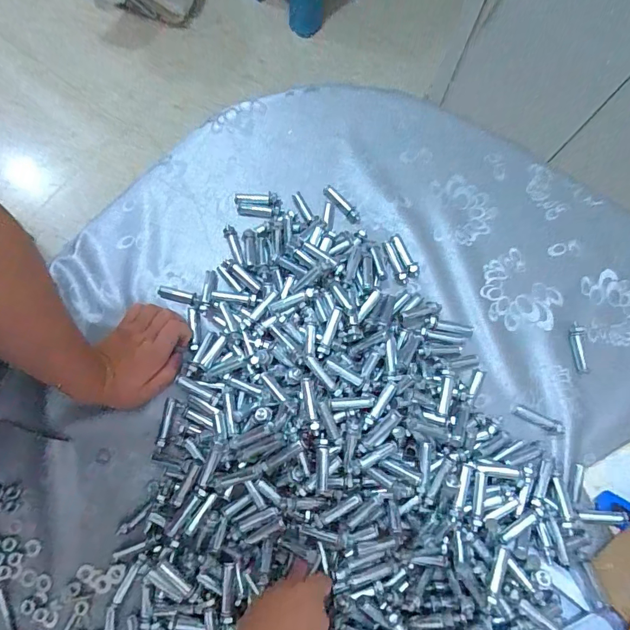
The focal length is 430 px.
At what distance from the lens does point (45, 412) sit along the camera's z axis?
0.455 meters

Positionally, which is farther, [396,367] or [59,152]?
[59,152]

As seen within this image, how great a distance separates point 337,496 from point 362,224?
1.004 ft

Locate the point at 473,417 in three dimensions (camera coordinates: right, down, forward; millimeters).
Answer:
(167, 108, 450)

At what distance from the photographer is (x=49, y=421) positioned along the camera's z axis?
45.5 centimetres

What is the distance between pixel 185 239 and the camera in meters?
0.507

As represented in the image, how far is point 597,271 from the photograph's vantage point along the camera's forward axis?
50.5cm

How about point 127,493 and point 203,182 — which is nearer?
point 127,493

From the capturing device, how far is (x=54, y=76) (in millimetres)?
1488

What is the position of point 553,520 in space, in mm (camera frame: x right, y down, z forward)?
(234, 202, 420)

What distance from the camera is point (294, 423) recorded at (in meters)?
0.420

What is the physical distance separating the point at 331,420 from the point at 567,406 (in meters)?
0.265

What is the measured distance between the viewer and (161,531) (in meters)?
0.418

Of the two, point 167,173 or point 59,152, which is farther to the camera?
point 59,152

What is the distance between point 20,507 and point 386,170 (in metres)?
0.563

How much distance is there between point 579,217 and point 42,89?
1.762 m

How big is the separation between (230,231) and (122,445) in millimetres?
264

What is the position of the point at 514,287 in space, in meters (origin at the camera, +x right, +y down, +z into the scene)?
(0.235, -0.032, 0.502)

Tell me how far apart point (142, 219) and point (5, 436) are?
276 millimetres

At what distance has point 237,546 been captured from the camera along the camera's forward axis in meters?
0.422

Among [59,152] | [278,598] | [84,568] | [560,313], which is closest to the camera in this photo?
[278,598]

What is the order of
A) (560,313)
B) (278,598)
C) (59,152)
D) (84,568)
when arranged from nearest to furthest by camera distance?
(278,598)
(84,568)
(560,313)
(59,152)

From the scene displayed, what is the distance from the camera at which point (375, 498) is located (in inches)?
16.36
